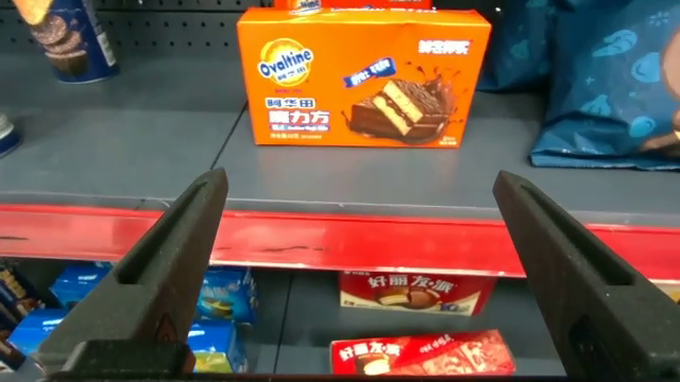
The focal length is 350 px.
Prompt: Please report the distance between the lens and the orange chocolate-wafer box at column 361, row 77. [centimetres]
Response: 27.4 centimeters

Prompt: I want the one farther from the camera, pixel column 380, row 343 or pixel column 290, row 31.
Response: Pixel column 380, row 343

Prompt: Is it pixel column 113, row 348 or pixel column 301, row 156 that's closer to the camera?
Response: Pixel column 113, row 348

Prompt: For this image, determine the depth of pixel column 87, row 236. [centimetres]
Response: 25.9 centimeters

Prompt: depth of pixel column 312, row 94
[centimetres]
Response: 28.0 centimeters

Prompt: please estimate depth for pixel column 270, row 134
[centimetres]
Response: 30.1 centimeters

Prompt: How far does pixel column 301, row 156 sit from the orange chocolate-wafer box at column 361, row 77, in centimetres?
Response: 8.2 centimeters

